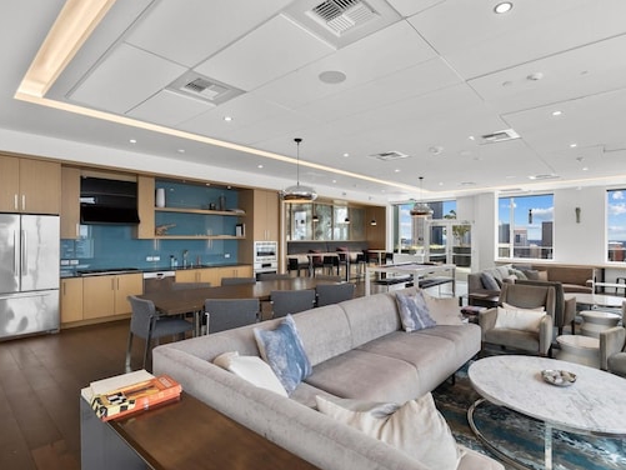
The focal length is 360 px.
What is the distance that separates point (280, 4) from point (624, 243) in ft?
34.1

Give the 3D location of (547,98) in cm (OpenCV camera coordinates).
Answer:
(246, -143, 360)

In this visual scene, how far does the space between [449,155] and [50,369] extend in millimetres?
6385

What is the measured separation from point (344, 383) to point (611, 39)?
3.17m

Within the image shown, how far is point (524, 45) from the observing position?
263 centimetres

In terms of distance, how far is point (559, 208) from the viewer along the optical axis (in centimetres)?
936

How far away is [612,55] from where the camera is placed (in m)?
2.74

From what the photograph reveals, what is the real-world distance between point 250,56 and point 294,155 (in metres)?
3.60

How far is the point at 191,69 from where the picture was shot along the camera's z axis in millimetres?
3202

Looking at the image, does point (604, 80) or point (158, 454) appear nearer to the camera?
point (158, 454)

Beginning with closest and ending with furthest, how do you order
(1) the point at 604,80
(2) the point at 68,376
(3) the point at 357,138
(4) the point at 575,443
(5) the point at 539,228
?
(4) the point at 575,443
(1) the point at 604,80
(2) the point at 68,376
(3) the point at 357,138
(5) the point at 539,228

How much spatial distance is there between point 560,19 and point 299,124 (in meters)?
3.02

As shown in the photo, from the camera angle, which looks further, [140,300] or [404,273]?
[404,273]

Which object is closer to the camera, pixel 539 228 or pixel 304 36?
pixel 304 36

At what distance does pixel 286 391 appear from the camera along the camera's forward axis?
2.24 m

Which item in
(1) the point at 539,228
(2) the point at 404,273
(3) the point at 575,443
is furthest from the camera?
(1) the point at 539,228

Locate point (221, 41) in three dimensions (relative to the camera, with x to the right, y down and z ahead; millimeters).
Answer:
(-668, -1434, 2720)

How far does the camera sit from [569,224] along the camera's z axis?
9.20 m

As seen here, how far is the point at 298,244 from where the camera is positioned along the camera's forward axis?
1090 centimetres

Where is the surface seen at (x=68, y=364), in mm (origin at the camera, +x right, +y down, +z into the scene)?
(-2695, 1433, 4161)

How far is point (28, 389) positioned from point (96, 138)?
3457mm

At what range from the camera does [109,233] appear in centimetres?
668

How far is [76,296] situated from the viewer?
585 cm
